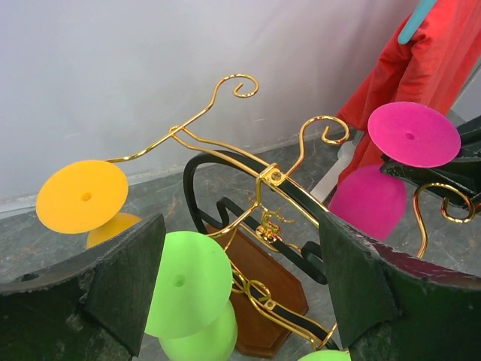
**Question:** From the camera's view, which side of the gripper is the round pink disc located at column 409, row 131 not on, left or right?
**Answer:** left

**Question:** Would nudging the round pink disc a little to the left in the camera's view make the gap between the round pink disc and the gripper smaller or larger?
**Answer:** smaller

**Question:** Sliding the camera sideways to centre the red cloth located at column 426, row 71, which way should it move, right or left?
**Answer:** right

